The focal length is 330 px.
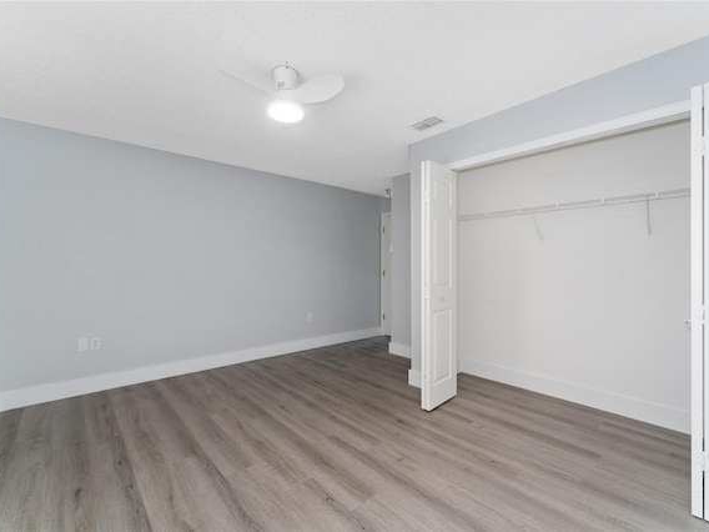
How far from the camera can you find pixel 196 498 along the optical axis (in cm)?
188

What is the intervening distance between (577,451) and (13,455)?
3.90 metres

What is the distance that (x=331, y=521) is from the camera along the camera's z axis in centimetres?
168

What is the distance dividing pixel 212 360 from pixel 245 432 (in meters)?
1.90

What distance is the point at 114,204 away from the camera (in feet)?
12.0

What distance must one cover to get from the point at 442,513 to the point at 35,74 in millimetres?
3812

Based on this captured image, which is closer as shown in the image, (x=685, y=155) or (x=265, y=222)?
(x=685, y=155)

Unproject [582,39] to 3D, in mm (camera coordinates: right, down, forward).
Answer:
(1368, -1358, 1935)

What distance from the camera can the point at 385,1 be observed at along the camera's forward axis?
167cm

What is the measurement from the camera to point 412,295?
12.0 ft

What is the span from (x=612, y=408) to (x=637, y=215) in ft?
5.55

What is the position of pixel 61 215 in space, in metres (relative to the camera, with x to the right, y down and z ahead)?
(-2.89, -0.50, 3.36)

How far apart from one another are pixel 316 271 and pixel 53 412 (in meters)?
3.34

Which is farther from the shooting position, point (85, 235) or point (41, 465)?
point (85, 235)

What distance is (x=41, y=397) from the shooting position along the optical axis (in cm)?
324

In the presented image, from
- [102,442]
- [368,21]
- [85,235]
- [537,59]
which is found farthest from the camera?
[85,235]

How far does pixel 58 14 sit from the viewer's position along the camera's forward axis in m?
1.80

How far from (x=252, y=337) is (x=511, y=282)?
11.2 ft

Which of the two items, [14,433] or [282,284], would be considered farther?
[282,284]

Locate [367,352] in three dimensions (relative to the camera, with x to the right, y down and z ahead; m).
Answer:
(0.20, 1.29, 4.93)

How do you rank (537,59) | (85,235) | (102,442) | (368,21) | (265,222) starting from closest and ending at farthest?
1. (368,21)
2. (537,59)
3. (102,442)
4. (85,235)
5. (265,222)

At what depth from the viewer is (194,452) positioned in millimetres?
2354

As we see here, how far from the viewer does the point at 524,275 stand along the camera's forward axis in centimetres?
347
